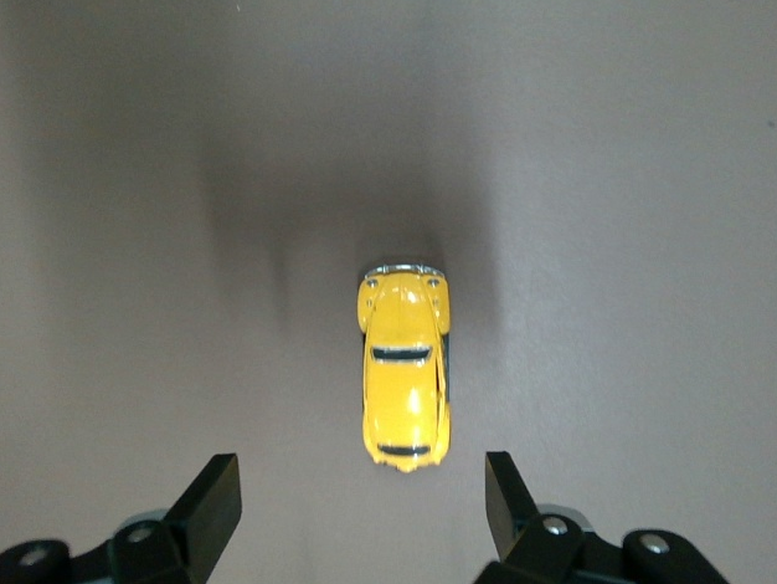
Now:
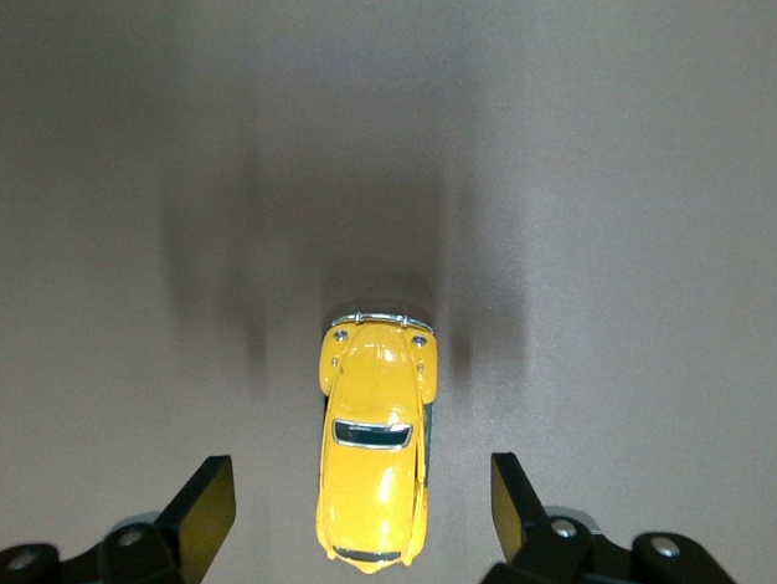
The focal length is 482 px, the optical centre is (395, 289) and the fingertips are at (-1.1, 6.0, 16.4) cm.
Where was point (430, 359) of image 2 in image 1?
[442, 296]
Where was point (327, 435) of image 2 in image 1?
[367, 359]
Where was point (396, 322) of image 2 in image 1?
[415, 271]
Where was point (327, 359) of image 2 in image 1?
[363, 302]
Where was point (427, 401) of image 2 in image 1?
[443, 332]
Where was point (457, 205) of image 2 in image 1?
[456, 176]
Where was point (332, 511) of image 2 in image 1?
[375, 417]
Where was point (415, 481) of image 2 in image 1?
[437, 390]
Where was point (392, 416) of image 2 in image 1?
[417, 342]
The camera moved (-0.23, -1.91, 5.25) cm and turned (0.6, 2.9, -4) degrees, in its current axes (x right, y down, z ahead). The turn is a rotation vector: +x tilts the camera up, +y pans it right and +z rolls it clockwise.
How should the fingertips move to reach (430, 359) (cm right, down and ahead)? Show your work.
Match in image 1: (442, 296)
Lens distortion: small
With the camera's turn undone = (442, 296) rotated by (-0.6, -2.9, 4) degrees = (417, 303)
Disparity in y = 303 - 359 = -56 px
Pixels from centre = 303 - 289 = 14 px
Depth = (focal length * move down - pixels from centre * move ahead) / disparity = (482 * (-1.91) - 14 * 5.25) / (-56) = (-920.62 - 73.5) / (-56) = -994.12 / (-56) = 17.8 cm
Right of the camera = (x - centre x) * depth / focal length = (430 - 395) * 17.8 / 482 = 1.3 cm
Down from the camera = (y - centre y) * depth / focal length = (359 - 289) * 17.8 / 482 = 2.6 cm
Offset = (right, down, depth) - fingertips = (1.3, 2.6, 17.8) - (-1.1, 6.0, 16.4) = (2.4, -3.4, 1.4) cm
Would the fingertips close on that exact spot? no
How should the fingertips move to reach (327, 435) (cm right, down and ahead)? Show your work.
Match in image 1: (367, 359)
Lens distortion: small
With the camera's turn undone = (367, 359) rotated by (-0.6, -2.9, 4) degrees = (337, 361)
Disparity in y = 361 - 435 = -74 px
Pixels from centre = 361 - 289 = 72 px
Depth = (focal length * move down - pixels from centre * move ahead) / disparity = (482 * (-1.91) - 72 * 5.25) / (-74) = (-920.62 - 378) / (-74) = -1298.62 / (-74) = 17.5 cm
Right of the camera = (x - centre x) * depth / focal length = (327 - 395) * 17.5 / 482 = -2.5 cm
Down from the camera = (y - centre y) * depth / focal length = (435 - 289) * 17.5 / 482 = 5.3 cm
Offset = (right, down, depth) - fingertips = (-2.5, 5.3, 17.5) - (-1.1, 6.0, 16.4) = (-1.4, -0.7, 1.1) cm
Would the fingertips close on that exact spot? maybe
